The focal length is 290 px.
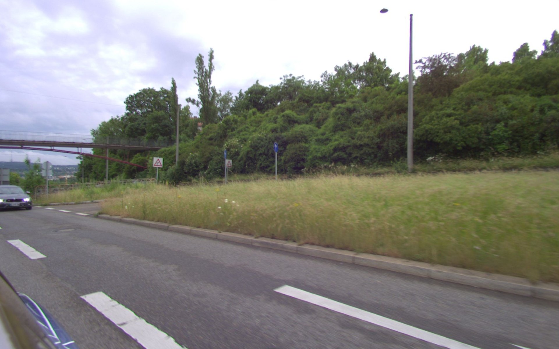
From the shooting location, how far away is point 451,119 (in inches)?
735

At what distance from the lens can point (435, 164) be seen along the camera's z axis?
63.7 ft

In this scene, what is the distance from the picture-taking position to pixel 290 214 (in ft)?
22.3

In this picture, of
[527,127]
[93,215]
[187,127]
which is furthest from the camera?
[187,127]

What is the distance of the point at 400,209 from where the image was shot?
6.38 m

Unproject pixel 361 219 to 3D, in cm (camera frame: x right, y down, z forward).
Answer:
(182, 94, 615)

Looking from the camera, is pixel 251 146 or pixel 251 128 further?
pixel 251 128

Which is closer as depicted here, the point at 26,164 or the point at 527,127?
the point at 527,127

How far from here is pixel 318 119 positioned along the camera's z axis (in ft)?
110

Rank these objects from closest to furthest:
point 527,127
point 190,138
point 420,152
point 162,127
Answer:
point 527,127
point 420,152
point 190,138
point 162,127

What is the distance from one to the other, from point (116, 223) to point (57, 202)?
543 inches

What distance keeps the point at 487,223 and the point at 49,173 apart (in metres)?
26.2

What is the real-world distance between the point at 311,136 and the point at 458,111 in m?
13.0

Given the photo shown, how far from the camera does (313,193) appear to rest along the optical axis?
8.36 meters

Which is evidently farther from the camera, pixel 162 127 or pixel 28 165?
pixel 162 127

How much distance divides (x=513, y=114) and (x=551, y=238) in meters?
18.6

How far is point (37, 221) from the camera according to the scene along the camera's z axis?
39.1 ft

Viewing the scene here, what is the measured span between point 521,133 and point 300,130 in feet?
58.0

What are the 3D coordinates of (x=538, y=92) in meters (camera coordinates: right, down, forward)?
(17.74, -5.30, 19.60)

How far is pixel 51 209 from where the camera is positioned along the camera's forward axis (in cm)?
1815

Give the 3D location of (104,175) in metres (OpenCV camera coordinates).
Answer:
(-40.13, 0.46, 68.23)

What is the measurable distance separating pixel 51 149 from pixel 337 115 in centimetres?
4385

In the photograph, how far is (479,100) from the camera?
20498mm
